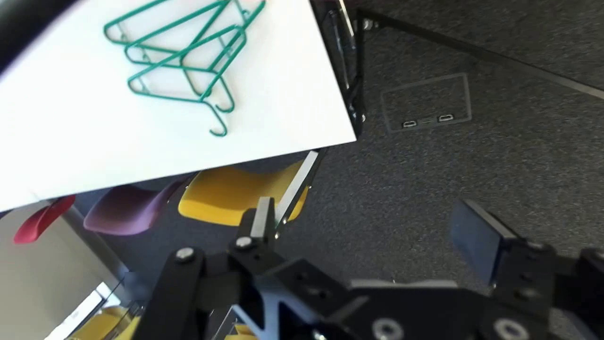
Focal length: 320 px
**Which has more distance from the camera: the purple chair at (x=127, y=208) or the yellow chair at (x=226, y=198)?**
the purple chair

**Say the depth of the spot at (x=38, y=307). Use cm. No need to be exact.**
293 cm

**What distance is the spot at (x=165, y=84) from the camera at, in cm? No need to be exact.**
84 cm

